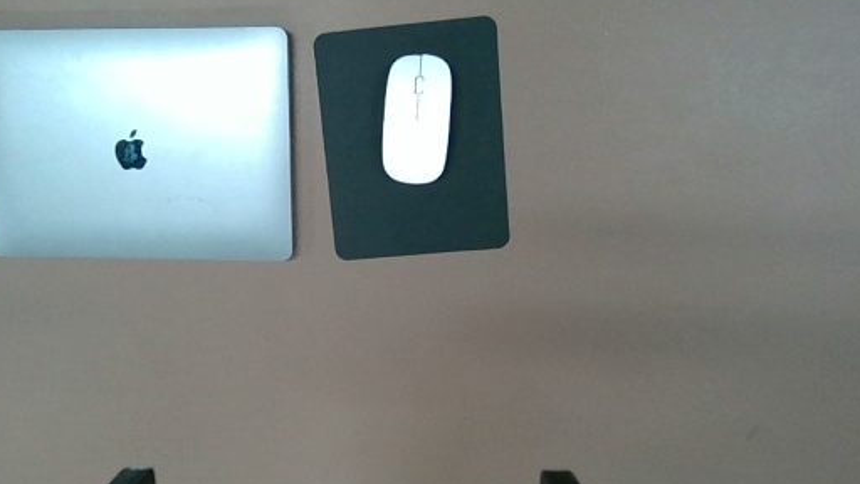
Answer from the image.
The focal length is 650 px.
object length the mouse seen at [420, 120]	11.4 centimetres.
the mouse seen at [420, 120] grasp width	5.9 centimetres.
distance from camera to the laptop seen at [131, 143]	60.5 centimetres.
